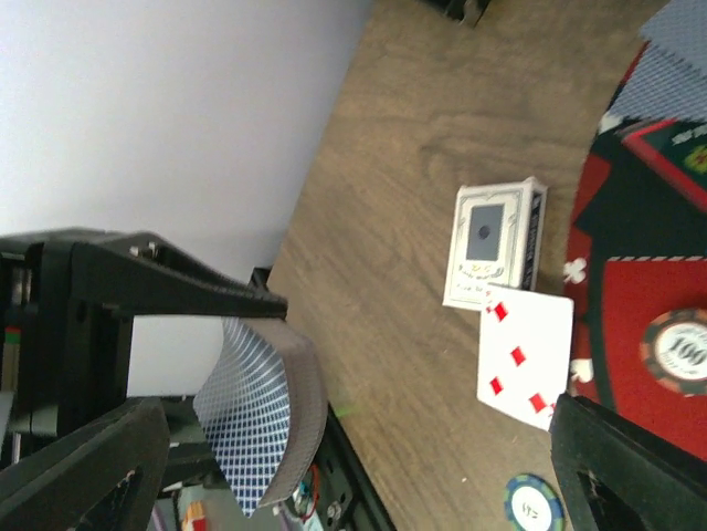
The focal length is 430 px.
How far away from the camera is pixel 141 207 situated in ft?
1.93

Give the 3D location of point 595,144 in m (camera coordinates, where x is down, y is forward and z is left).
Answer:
(-0.075, 0.266, -0.152)

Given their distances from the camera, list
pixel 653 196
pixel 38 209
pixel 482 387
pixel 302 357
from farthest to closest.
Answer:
pixel 38 209, pixel 482 387, pixel 653 196, pixel 302 357

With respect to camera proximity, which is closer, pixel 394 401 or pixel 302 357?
pixel 302 357

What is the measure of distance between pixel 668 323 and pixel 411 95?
1.017ft

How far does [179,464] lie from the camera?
6.72 inches

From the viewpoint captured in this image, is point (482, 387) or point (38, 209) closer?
point (482, 387)

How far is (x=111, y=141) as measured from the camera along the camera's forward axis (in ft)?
1.74

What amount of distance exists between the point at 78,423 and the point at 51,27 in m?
0.48

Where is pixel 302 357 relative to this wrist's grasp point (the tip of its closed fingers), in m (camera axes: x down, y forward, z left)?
(-0.004, 0.049, 0.018)

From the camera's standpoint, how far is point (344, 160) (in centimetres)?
51.9

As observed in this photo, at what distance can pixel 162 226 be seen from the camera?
0.61 metres

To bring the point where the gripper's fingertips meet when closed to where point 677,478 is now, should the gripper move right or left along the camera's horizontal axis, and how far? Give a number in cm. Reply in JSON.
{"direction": "right", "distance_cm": 4.3}

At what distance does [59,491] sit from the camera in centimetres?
6.2

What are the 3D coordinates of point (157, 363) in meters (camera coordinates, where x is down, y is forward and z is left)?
(0.167, 0.729, 0.330)

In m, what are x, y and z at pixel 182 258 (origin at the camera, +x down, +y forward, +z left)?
(-0.003, 0.195, 0.077)

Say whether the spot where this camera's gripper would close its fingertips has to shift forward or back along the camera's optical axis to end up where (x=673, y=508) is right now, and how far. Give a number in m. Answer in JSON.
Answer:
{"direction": "back", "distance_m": 0.036}

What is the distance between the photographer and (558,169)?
0.29m

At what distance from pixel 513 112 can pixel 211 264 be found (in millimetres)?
506

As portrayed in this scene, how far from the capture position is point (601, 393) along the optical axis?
24.4 centimetres

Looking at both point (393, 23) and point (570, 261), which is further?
point (393, 23)

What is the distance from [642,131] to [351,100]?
350 mm

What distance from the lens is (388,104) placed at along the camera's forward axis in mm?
460

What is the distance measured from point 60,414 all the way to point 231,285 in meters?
0.08

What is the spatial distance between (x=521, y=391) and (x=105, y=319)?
24.4 centimetres

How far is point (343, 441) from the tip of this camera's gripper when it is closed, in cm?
37.5

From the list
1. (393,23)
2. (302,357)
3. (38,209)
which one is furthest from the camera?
(38,209)
